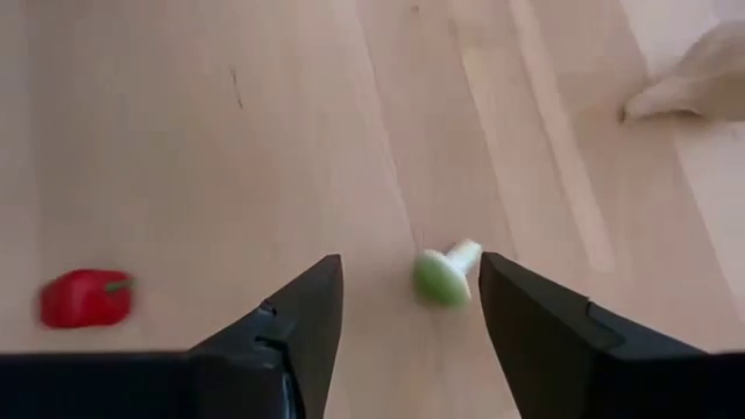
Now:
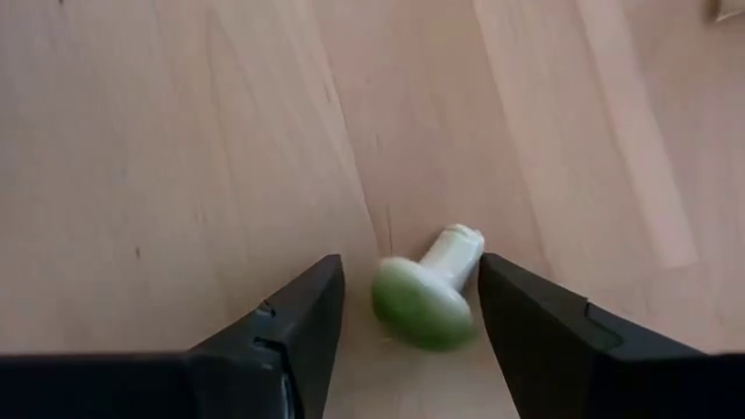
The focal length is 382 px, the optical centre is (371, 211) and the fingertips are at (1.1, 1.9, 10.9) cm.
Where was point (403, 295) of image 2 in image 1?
[432, 272]
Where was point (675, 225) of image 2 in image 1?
[601, 243]
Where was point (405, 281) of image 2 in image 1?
[434, 264]
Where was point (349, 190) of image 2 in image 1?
[398, 213]
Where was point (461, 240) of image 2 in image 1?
[465, 244]
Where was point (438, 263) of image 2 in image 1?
[455, 256]
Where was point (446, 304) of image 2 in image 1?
[458, 281]
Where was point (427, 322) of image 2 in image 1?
[444, 288]
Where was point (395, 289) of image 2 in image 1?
[425, 268]
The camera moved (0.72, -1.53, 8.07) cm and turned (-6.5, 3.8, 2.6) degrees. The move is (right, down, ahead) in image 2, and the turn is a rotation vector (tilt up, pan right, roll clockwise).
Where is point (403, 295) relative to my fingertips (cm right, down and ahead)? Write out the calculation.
In image 1: (432, 272)
Lens distortion: small
Without the rotation = (432, 272) rotated by (6.5, -3.8, -2.6) degrees = (407, 226)
Disparity in y = 226 − 295 = -69 px
Pixels from centre = 226 − 211 = 15 px
Depth = (focal length × move down − pixels from centre × move ahead) / disparity = (382 × (-1.53) − 15 × 8.07) / (-69) = (-584.46 − 121.05) / (-69) = -705.51 / (-69) = 10.2 cm
Right of the camera = (x − centre x) × depth / focal length = (403 − 371) × 10.2 / 382 = 0.9 cm
Down from the camera = (y − centre y) × depth / focal length = (295 − 211) × 10.2 / 382 = 2.2 cm
From the fingertips = (right, down, depth) − fingertips = (0.9, 2.2, 10.2) − (1.1, 1.9, 10.9) = (-0.2, 0.3, -0.7) cm
Would the fingertips close on that exact spot? yes
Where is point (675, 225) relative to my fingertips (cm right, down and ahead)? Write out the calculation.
In image 1: (601, 243)
Lens distortion: small
Without the rotation = (601, 243) rotated by (6.5, -3.8, -2.6) degrees = (568, 190)
Disparity in x = 568 − 675 = -107 px
Pixels from centre = 568 − 371 = 197 px
Depth = (focal length × move right − pixels from centre × move ahead) / disparity = (382 × 0.72 − 197 × 8.07) / (-107) = (275.04 − 1589.79) / (-107) = -1314.75 / (-107) = 12.3 cm
Right of the camera = (x − centre x) × depth / focal length = (675 − 371) × 12.3 / 382 = 9.8 cm
Down from the camera = (y − centre y) × depth / focal length = (225 − 211) × 12.3 / 382 = 0.5 cm
From the fingertips = (right, down, depth) − fingertips = (9.8, 0.5, 12.3) − (1.1, 1.9, 10.9) = (8.7, -1.4, 1.4) cm
Would the fingertips close on that exact spot? no
